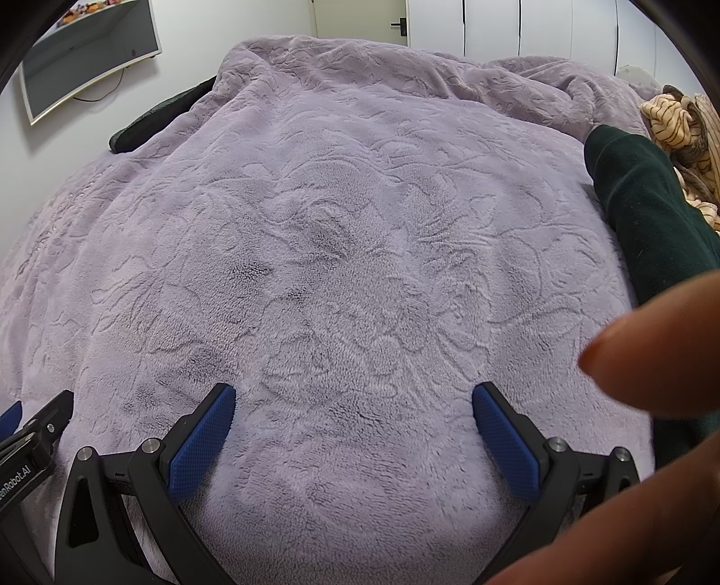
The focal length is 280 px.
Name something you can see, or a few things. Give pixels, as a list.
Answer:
- dark green garment (649,211)

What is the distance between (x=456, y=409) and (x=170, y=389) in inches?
4.51

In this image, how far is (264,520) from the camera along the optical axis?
2.69 inches

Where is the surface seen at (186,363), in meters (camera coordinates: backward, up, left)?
(-0.098, -0.023, 0.066)

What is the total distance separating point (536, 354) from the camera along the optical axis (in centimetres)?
9.2

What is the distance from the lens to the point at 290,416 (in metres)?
0.10

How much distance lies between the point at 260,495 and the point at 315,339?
6.1 cm

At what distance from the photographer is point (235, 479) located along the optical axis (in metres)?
0.08

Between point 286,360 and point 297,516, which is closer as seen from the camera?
point 297,516

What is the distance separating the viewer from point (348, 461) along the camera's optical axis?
84mm

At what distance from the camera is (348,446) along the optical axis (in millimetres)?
88

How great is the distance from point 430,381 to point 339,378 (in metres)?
0.03

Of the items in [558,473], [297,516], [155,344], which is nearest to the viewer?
[558,473]

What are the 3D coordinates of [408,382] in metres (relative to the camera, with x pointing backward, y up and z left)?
(-0.098, -0.028, -0.022)

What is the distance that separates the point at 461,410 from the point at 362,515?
5.2cm

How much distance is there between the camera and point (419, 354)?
0.10 meters

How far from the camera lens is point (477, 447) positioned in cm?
8.1

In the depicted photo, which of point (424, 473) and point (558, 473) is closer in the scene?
point (558, 473)
